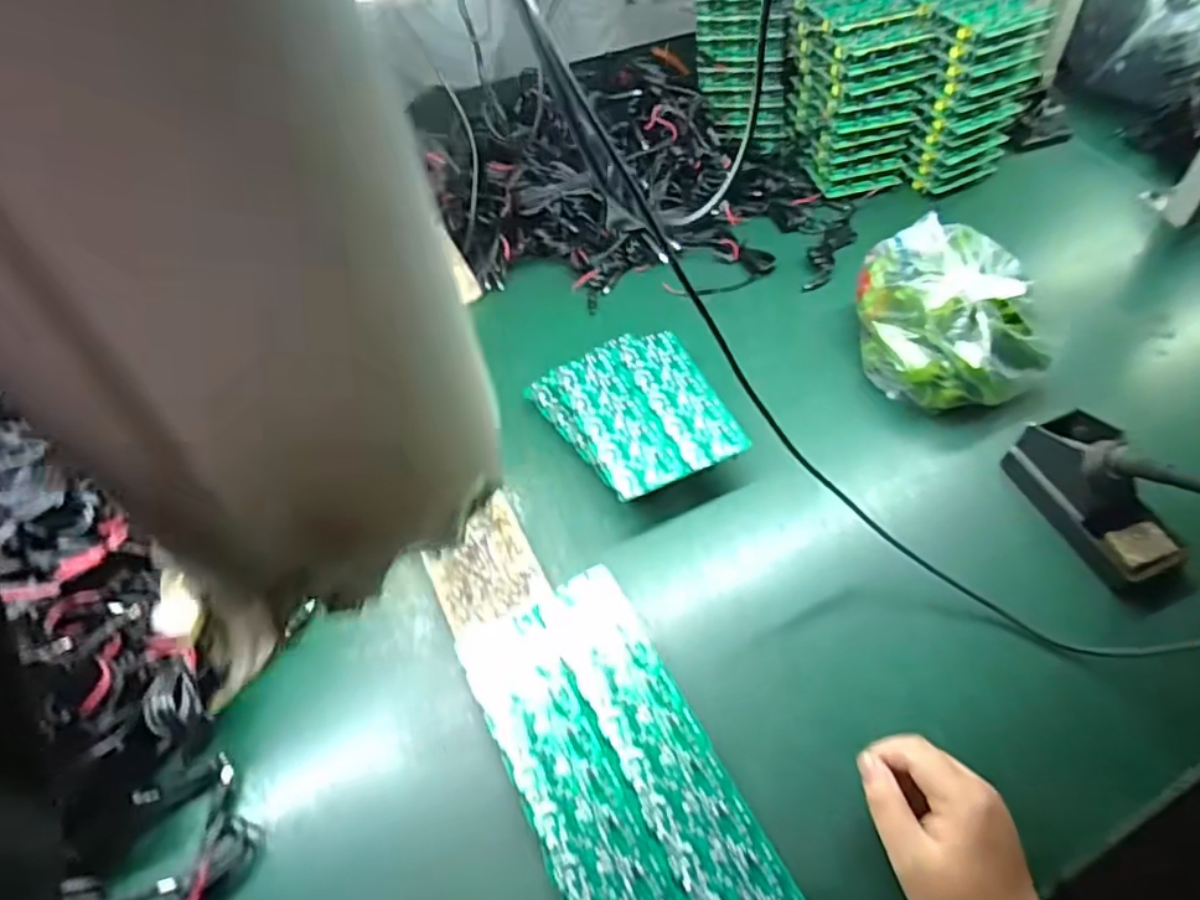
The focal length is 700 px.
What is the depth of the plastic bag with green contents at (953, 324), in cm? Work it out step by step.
Endpoints: (937, 212), (937, 412)
Real size: about 20.1 cm
Apparent size = 412 - 212 = 200 px
Depth = focal length * real size / apparent size = 700 * 20.1 / 200 = 70.4 cm
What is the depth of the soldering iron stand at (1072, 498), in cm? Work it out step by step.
Endpoints: (1030, 424), (1170, 582)
Real size: about 17.9 cm
Apparent size = sqrt((1170 - 1030)^2 + (582 - 424)^2) = 211 px
Depth = focal length * real size / apparent size = 700 * 17.9 / 211 = 59.4 cm
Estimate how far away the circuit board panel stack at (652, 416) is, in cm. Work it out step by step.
Endpoints: (589, 350), (682, 479)
Real size: about 15.0 cm
Apparent size = sqrt((682 - 589)^2 + (479 - 350)^2) = 159 px
Depth = focal length * real size / apparent size = 700 * 15.0 / 159 = 66.0 cm
